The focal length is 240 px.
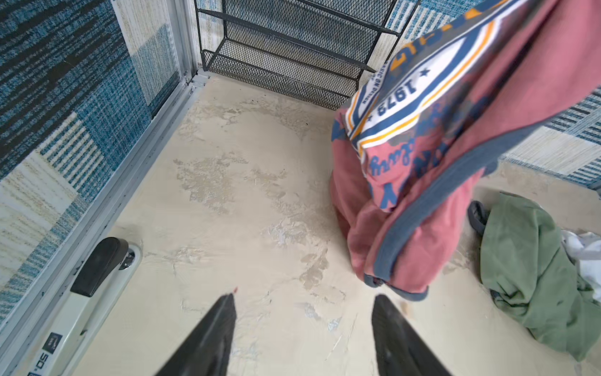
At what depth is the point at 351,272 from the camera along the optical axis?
419 millimetres

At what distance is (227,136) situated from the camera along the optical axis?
1.652 feet

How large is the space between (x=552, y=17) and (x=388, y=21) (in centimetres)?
40.1

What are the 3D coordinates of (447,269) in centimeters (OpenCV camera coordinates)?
(27.8, 14.2, 46.1)

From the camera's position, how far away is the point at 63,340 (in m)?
0.275

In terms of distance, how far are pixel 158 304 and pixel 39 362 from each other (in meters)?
0.111

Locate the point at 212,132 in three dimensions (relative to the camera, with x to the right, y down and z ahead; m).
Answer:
(-0.183, -0.109, 0.499)

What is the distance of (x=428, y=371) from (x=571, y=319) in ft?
1.904

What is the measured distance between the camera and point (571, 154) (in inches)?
25.23

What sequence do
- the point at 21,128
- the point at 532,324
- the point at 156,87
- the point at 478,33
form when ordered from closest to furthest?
the point at 478,33 < the point at 21,128 < the point at 532,324 < the point at 156,87

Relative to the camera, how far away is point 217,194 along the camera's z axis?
436 mm

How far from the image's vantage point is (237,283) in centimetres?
37.5

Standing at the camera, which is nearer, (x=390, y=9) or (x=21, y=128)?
(x=21, y=128)

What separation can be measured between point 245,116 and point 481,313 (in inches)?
22.81

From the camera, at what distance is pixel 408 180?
228 millimetres

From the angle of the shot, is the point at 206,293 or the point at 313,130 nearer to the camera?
the point at 206,293

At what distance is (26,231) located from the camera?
0.333 m
